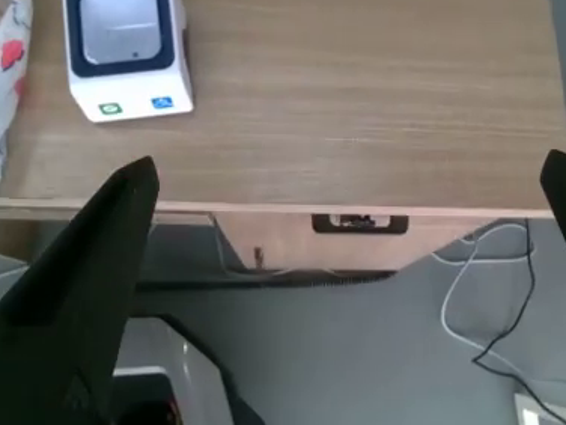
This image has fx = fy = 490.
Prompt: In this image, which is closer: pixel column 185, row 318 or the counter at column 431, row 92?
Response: The nearer one is the counter at column 431, row 92.

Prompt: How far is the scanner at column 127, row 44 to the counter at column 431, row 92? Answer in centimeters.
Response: Straight line: 28.4 cm.

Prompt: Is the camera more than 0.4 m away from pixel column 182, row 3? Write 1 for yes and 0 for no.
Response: 1

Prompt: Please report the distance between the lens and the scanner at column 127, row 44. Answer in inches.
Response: Looks like 16.4 in.

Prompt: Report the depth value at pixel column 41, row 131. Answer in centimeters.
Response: Estimated at 46.0 cm.

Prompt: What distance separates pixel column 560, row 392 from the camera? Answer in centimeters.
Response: It's roughly 112.9 cm from the lens.

